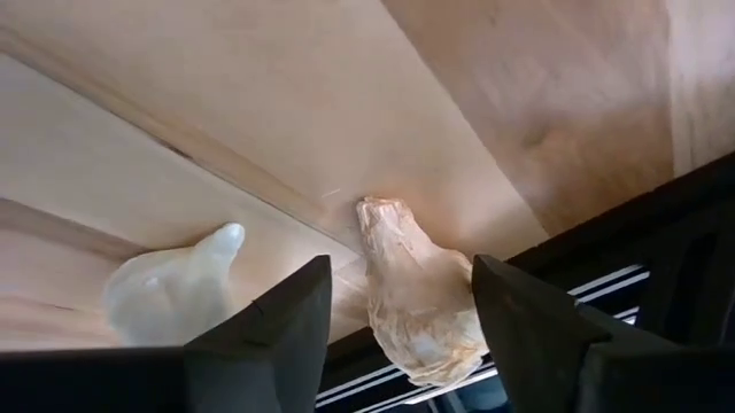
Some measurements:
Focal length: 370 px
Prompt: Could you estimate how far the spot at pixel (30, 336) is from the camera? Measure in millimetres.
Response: 127mm

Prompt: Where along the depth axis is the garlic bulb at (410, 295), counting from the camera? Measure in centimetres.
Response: 10.9cm

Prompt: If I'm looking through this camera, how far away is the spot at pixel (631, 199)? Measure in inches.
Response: 5.0in

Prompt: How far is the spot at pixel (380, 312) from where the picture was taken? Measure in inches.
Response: 4.4in

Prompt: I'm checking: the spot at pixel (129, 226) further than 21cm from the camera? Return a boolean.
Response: False

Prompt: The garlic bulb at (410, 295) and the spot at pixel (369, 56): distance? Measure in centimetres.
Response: 6.7cm

